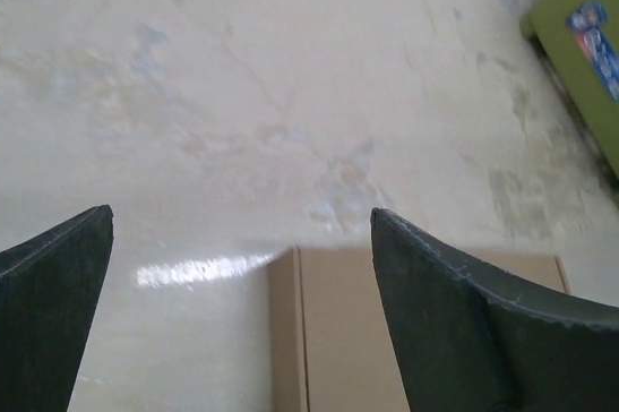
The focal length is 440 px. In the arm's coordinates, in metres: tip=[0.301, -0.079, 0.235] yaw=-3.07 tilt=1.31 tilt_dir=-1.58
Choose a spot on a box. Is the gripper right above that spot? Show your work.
Box: pixel (345, 333)
Going straight down, the gripper lands at: (167, 297)
Gap right in the picture ≈ 0.119 m
Gap up in the picture ≈ -0.027 m
Picture right, in the arm's axes = (cos(yaw), sin(yaw)) = (cos(-3.07), sin(-3.07)) = (-0.997, -0.072)
Picture up, in the arm's axes = (-sin(yaw), cos(yaw)) = (0.072, -0.997)
Move = gap right × picture right + gap up × picture up = 0.119 × (-0.997, -0.072) + (-0.027) × (0.072, -0.997) = (-0.121, 0.018) m
New position = tip + move = (0.301, -0.079) + (-0.121, 0.018) = (0.180, -0.061) m
Length of the move = √((-0.121)² + 0.018²) = 0.122 m
Lined up (within 0.02 m)? 0.122 ≥ 0.02, so no
